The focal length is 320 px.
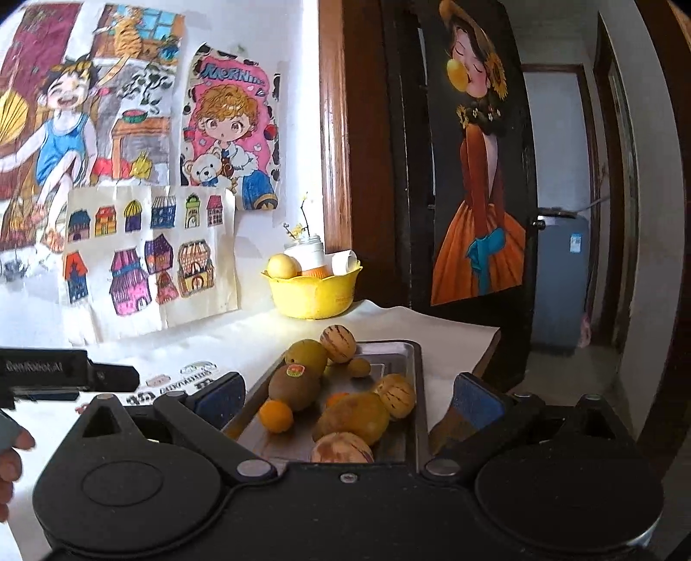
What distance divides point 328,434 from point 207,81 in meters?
0.681

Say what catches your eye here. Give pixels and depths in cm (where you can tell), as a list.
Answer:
- grey metal tray (414, 375)
- yellow plastic bowl (312, 291): 61.5 cm

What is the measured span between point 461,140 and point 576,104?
168.3cm

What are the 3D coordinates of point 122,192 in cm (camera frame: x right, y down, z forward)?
(-38.0, -17.6, 42.3)

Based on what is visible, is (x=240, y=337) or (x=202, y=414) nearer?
(x=202, y=414)

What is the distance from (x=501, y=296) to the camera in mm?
1242

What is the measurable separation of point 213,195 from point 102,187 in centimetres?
23.6

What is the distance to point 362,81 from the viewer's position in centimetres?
70.6

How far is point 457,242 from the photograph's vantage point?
40.86 inches

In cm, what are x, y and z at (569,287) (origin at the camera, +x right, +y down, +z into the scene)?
(129.0, -6.2, 157.6)

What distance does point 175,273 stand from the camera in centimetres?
54.2

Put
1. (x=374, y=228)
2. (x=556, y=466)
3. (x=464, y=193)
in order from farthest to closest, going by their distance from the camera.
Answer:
(x=464, y=193) → (x=374, y=228) → (x=556, y=466)

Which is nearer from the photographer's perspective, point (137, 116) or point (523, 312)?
point (137, 116)

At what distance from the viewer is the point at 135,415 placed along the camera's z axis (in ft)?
0.236

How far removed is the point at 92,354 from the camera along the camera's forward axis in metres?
0.417

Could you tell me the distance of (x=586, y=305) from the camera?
1777 mm

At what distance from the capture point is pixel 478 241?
1.096 m

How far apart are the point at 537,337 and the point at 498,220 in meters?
0.975
